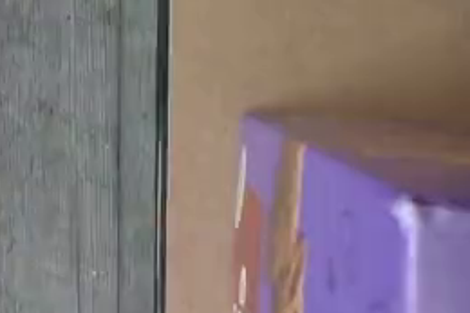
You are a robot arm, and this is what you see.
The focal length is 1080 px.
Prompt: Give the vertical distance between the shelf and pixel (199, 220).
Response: About 0.000 m

